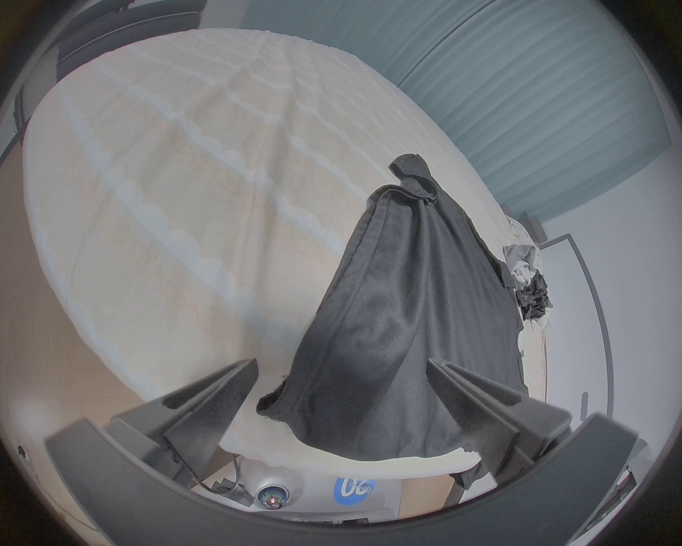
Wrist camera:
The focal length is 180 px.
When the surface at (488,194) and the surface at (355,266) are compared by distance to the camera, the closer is the surface at (355,266).
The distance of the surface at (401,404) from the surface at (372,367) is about 4.6 cm.
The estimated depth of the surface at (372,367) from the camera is 11.4 cm.
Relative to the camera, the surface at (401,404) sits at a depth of 11.9 cm.
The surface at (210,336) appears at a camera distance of 8.2 cm.
